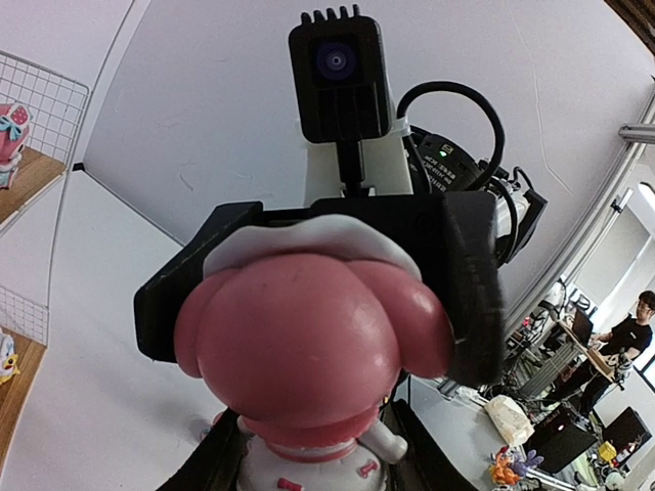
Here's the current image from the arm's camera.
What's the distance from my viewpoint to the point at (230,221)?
about 11.5 cm
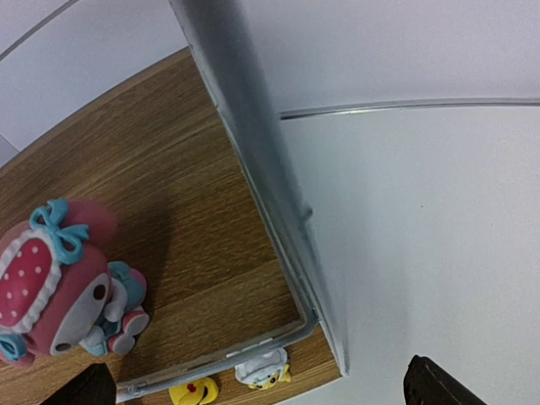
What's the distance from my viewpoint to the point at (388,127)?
about 45.3 cm
